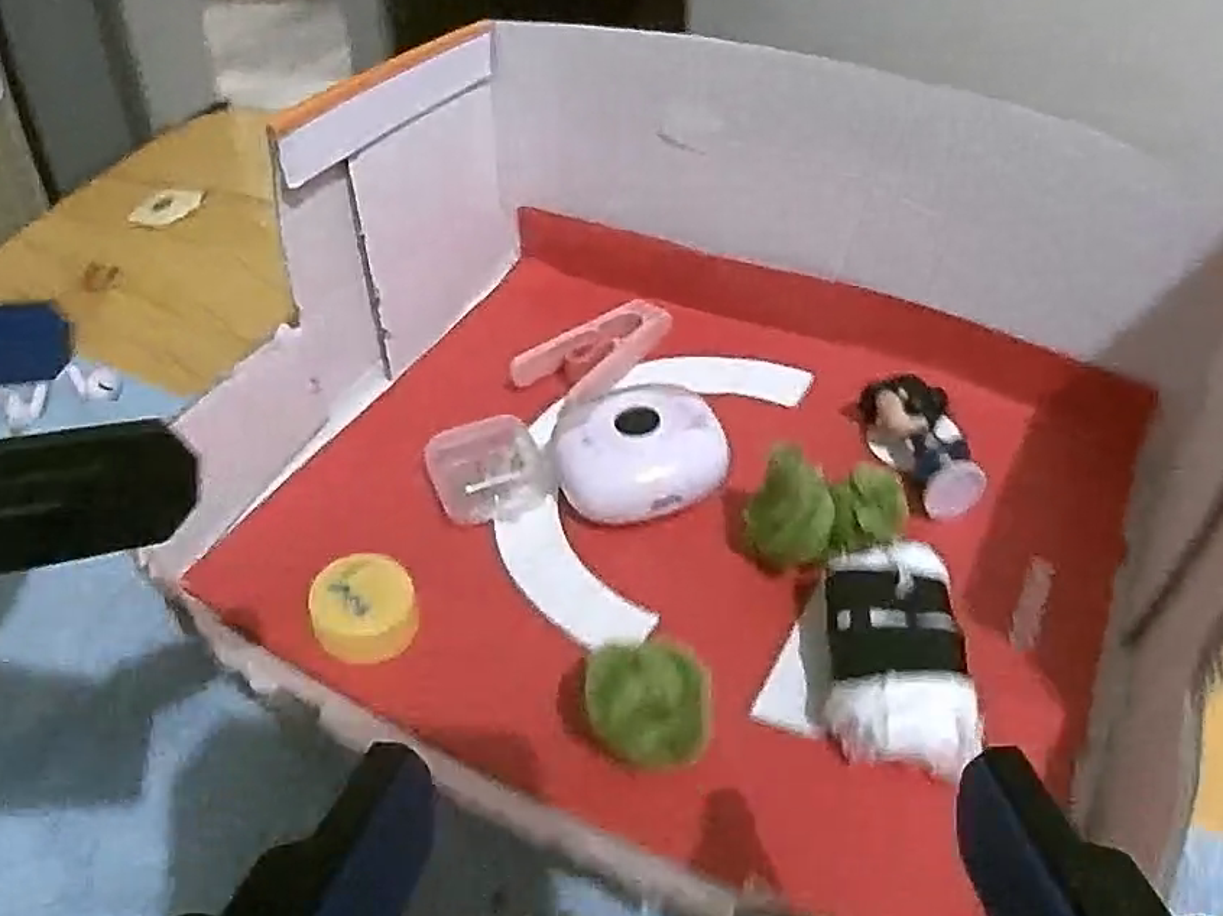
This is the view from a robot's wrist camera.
Imagine looking back at the camera from the far side of the scene. Would the fuzzy green ball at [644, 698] be on your right or left compared to the dark-haired figurine? -> right
Is there more horizontal room between the dark-haired figurine and the right edge of the photo than between it and the left edge? -> no
